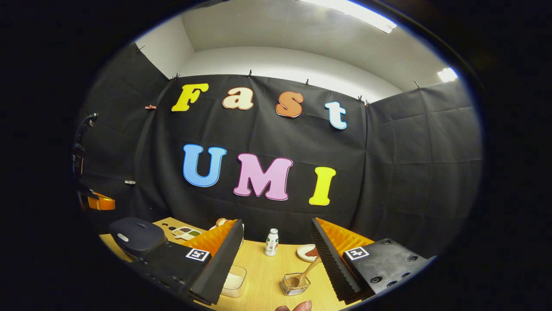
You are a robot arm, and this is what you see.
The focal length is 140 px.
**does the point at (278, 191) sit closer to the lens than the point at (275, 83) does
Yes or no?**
Yes

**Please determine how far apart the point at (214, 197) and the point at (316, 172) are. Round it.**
Approx. 73 centimetres

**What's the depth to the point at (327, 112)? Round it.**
Approx. 104 centimetres

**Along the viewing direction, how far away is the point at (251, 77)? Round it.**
Approx. 102 centimetres

